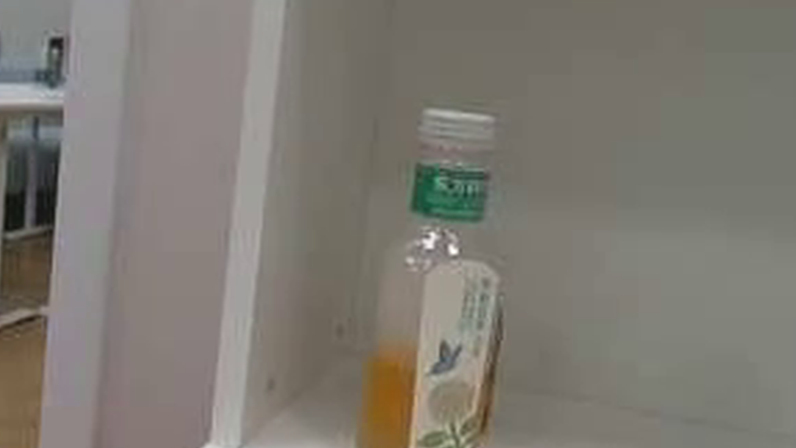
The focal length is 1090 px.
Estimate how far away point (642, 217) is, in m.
0.767
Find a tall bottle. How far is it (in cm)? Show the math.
Pixel: (432, 366)
Edges: (381, 290), (496, 306)
Size in the image = √((496 - 381)² + (306 - 290)²) = 116 px
Actual size ≈ 6.3 cm
Distance from the camera = focal length × actual size / size in the image = 1090 × 6.3 / 116 = 59.2 cm
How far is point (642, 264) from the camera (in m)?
0.771
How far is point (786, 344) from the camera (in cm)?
75.0
